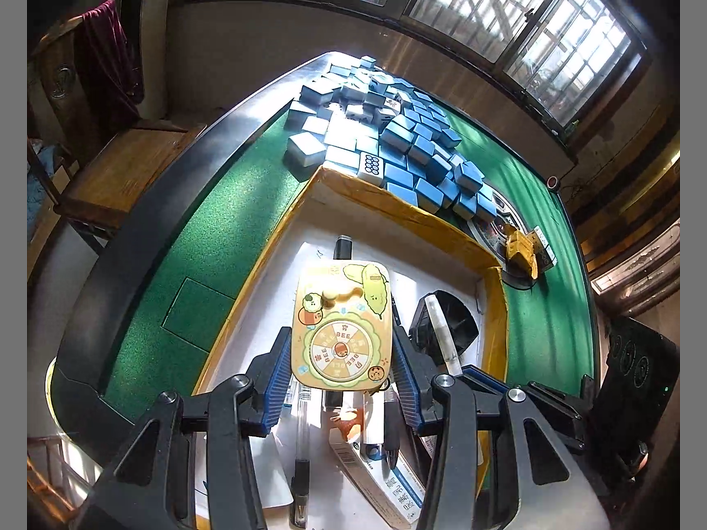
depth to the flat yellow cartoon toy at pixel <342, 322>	11 cm
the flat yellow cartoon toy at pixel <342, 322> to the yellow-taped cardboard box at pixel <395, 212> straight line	15 cm
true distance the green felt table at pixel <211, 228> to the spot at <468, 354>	28 cm
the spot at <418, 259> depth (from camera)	25 cm
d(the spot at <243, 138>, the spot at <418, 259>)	25 cm
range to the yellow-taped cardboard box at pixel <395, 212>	23 cm
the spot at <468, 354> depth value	22 cm
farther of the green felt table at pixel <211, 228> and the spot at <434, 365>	the green felt table at pixel <211, 228>
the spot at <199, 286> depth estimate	18 cm
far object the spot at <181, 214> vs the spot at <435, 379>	the spot at <181, 214>
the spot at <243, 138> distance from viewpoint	26 cm
